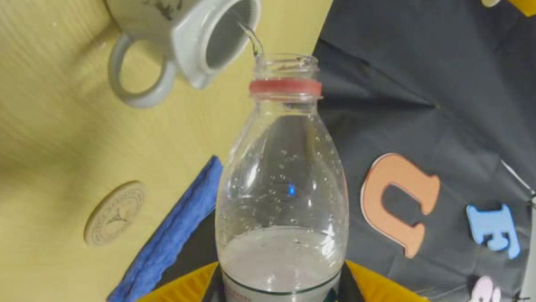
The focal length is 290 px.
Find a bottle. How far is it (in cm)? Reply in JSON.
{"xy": [282, 198], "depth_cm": 10.8}
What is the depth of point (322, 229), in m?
0.109
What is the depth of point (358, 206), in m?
0.736
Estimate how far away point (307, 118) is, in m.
0.117
